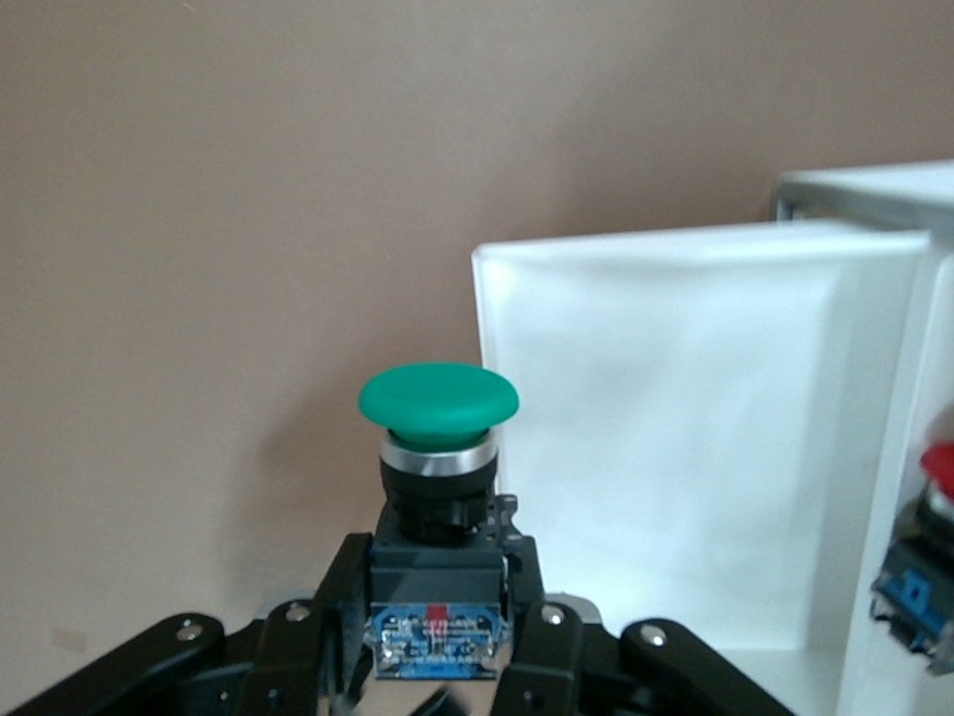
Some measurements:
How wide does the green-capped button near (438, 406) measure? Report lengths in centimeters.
3.8 centimeters or so.
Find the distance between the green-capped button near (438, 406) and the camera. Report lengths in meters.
0.135 meters.
